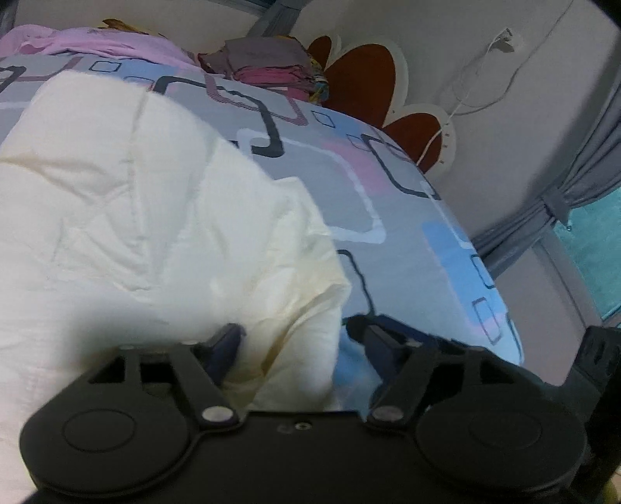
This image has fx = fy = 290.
Relative to the camera, point [193, 487] sits at a depth of 3.7 cm.
Point [248, 59] is at a depth of 123.8 cm.
Measured from the camera, point [169, 476] is 3.9 cm away.
From the lens, point [239, 41] is about 133.6 cm away.
From point [193, 487] to point [248, 59] it is 165.9 cm.
